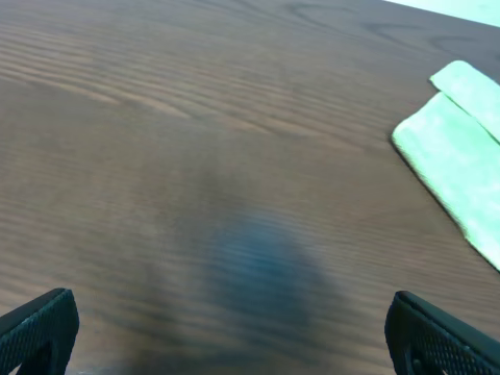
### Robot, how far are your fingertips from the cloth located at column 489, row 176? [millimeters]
329mm

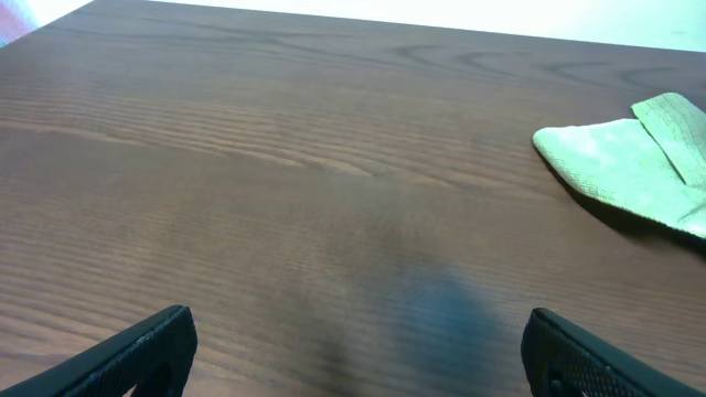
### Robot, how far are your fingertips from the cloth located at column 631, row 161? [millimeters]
355mm

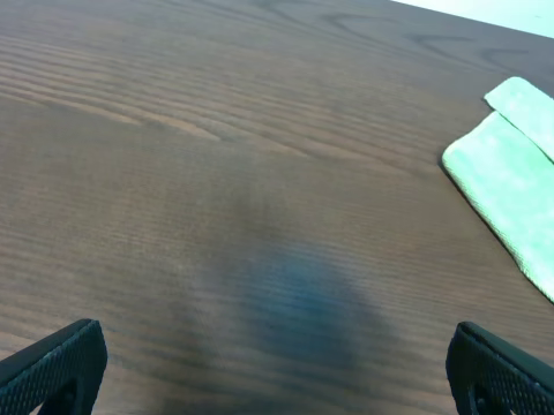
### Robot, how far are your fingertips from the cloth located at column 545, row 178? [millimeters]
353mm

